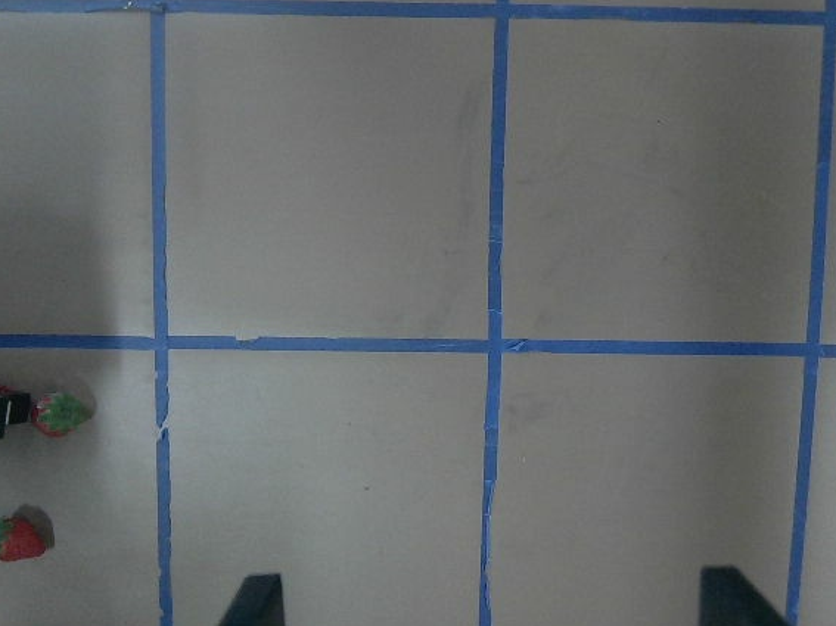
finger-to-strawberry at column 58, row 413 gap (cm): 42
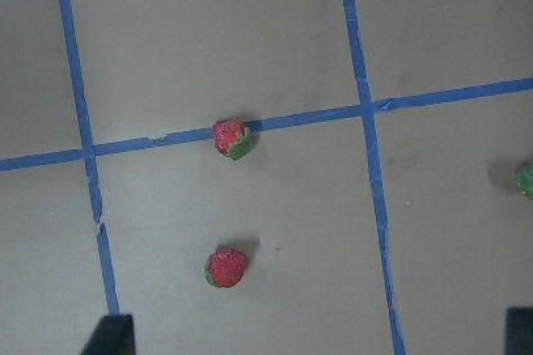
finger-to-strawberry at column 235, row 138 gap (cm): 34
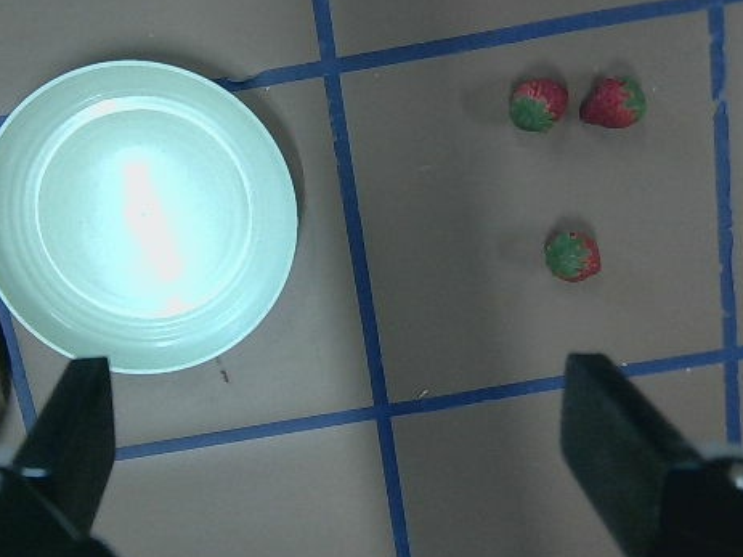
finger-to-strawberry at column 617, row 103 gap (cm): 35
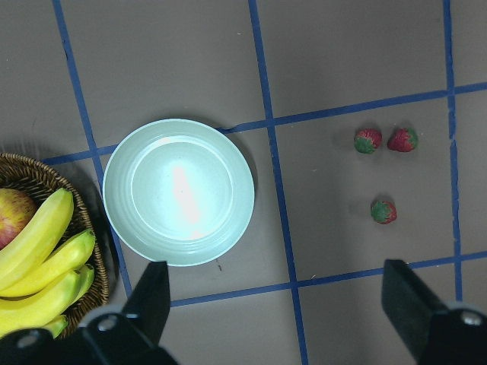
finger-to-strawberry at column 367, row 140 gap (cm): 33
